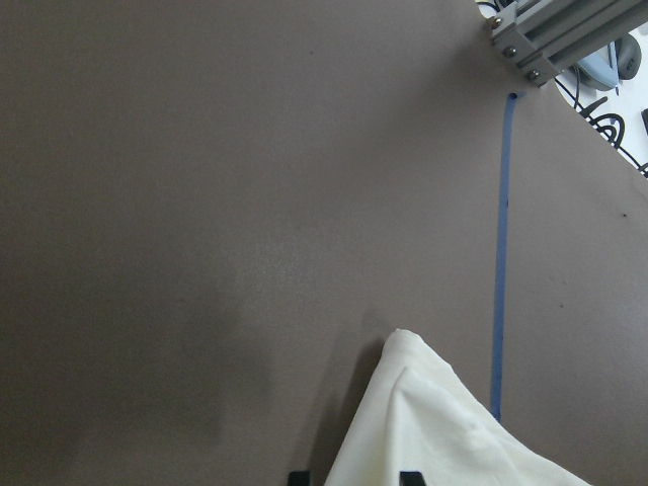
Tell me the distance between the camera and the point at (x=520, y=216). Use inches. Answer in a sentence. The point at (x=520, y=216) sits 13.8 inches from the camera.
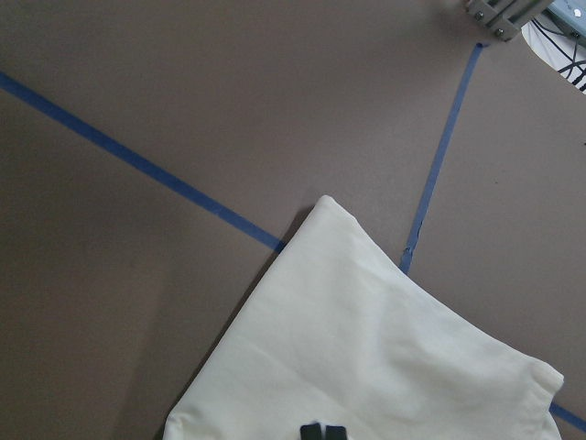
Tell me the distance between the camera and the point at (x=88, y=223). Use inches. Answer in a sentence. The point at (x=88, y=223) sits 11.4 inches from the camera.
